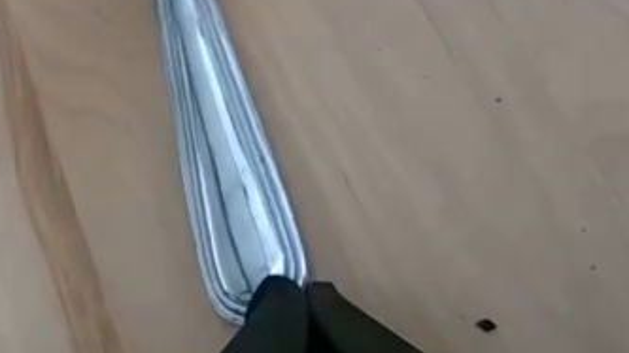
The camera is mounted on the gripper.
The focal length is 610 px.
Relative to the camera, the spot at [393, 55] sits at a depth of 0.118m.
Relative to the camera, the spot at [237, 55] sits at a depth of 0.121m.
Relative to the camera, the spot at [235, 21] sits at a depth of 0.124m.
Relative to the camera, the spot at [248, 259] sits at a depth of 0.108m.
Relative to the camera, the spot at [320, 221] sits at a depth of 0.111m.
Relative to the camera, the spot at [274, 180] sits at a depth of 0.112m.
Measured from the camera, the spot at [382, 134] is 0.114m away.
